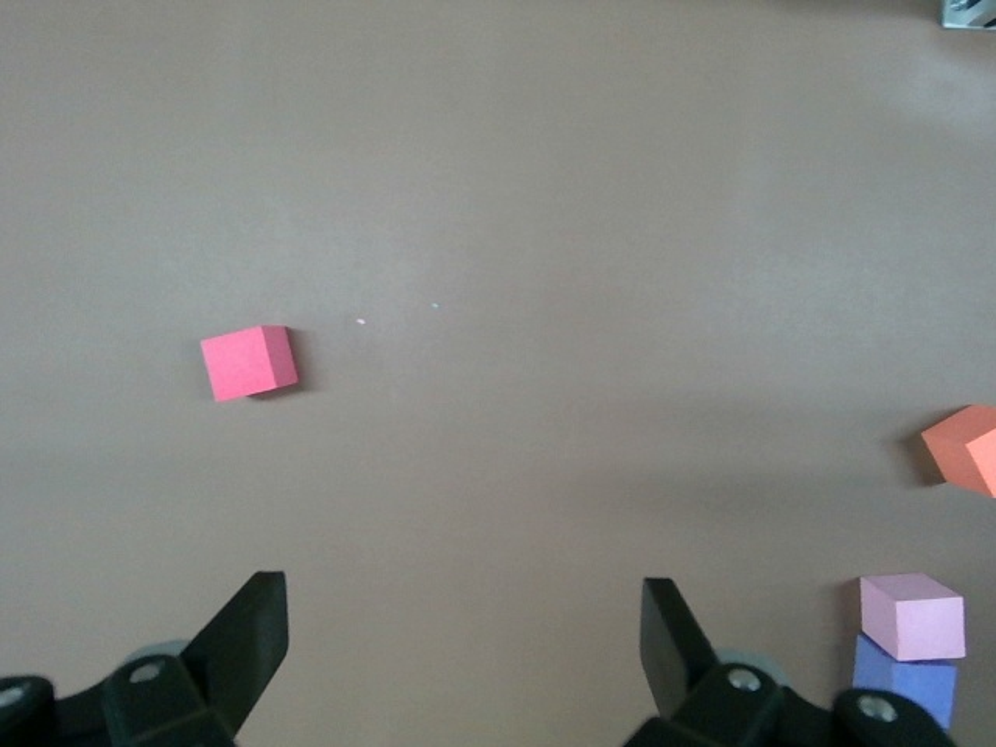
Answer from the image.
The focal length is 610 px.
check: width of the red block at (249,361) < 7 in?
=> Yes
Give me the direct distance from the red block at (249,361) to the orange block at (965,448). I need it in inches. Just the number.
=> 26.2
